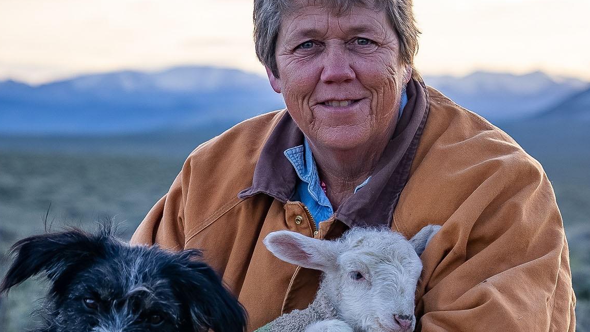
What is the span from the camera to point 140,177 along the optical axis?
4715 centimetres

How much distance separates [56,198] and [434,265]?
95.0ft

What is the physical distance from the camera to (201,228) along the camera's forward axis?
4.30 m

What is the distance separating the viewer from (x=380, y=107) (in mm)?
4129

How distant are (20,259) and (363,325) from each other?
1566 millimetres

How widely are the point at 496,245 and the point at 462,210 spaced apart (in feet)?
0.75

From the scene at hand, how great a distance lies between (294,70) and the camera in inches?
167

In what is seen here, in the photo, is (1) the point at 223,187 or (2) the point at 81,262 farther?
(1) the point at 223,187

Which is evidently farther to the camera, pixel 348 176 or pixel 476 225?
pixel 348 176

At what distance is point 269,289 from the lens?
4064 millimetres

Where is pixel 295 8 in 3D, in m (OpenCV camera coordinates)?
(0.00, -0.86, 4.13)

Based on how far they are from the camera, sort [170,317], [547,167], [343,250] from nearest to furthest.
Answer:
[170,317] → [343,250] → [547,167]

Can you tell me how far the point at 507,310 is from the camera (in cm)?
312

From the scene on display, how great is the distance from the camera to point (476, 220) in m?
3.51

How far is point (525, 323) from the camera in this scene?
3.14 metres

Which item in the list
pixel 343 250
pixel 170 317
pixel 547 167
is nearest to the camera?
pixel 170 317

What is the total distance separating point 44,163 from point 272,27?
50.7 meters

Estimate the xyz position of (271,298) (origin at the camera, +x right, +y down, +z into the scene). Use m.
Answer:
(-0.12, 0.71, 4.07)

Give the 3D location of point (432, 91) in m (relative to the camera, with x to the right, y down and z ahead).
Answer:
(0.83, -0.45, 4.57)

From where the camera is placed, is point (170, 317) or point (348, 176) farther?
point (348, 176)

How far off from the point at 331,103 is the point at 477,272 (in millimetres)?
1282

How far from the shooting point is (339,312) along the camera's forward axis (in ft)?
12.6

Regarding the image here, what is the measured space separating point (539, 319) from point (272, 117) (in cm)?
233
